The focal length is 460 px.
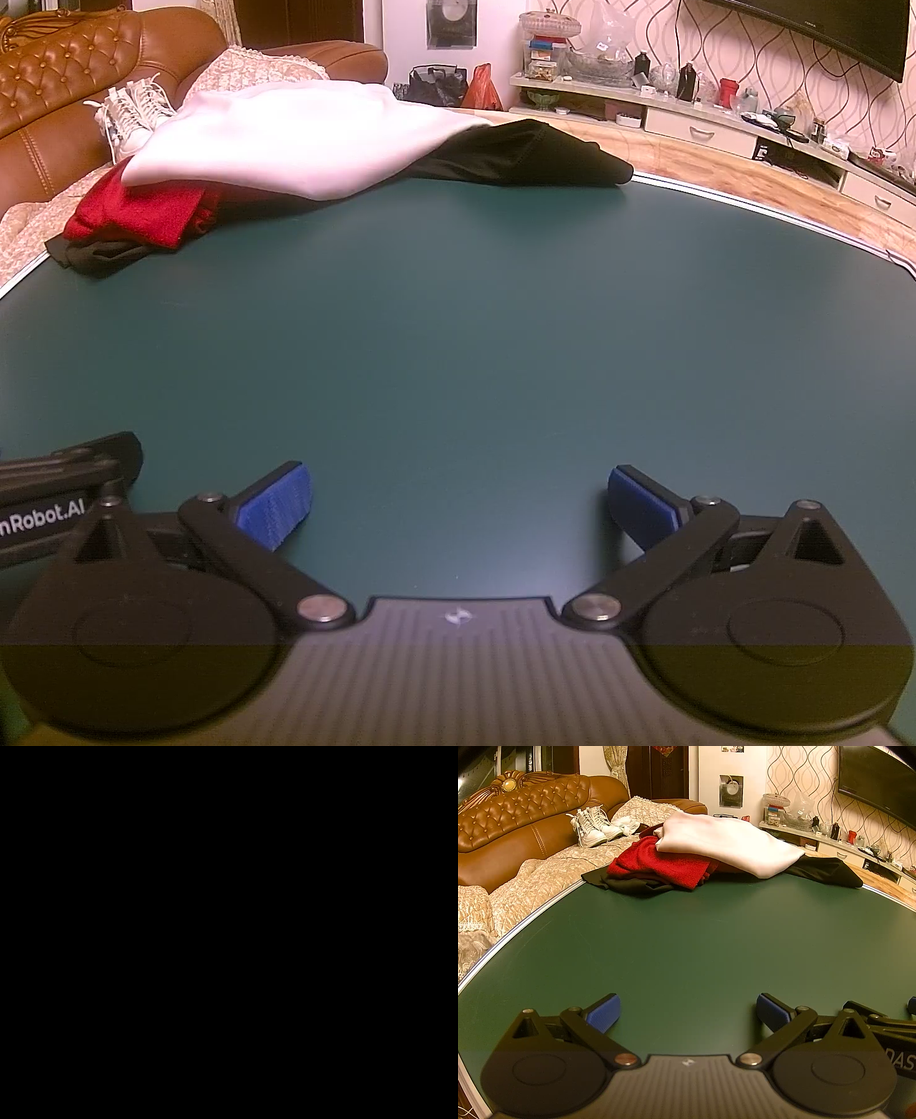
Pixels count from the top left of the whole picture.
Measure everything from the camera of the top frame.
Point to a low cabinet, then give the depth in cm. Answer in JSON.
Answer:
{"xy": [736, 129], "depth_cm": 144.7}

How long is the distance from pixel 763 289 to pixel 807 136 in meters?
1.992

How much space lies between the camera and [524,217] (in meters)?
0.284

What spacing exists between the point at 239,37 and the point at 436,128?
5.993 feet

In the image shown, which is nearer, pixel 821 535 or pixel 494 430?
pixel 821 535

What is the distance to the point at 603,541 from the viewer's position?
12.7cm

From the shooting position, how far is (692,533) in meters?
0.073

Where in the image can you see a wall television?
(813, 12)

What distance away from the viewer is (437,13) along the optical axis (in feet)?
4.907

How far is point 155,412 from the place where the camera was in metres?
0.158

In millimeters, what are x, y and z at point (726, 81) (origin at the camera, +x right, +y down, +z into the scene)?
(1112, -1197, 1407)

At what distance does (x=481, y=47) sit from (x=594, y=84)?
48.9cm

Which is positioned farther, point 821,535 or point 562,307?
point 562,307

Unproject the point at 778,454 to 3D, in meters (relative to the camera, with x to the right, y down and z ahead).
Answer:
(0.124, 0.032, 0.148)

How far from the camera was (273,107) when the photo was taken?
278 millimetres

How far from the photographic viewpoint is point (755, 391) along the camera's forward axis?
0.173 m

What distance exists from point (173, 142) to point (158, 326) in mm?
144

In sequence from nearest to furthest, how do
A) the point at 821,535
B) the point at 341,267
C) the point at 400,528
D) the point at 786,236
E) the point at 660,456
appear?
the point at 821,535 < the point at 400,528 < the point at 660,456 < the point at 341,267 < the point at 786,236

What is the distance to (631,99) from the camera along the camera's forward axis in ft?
4.886
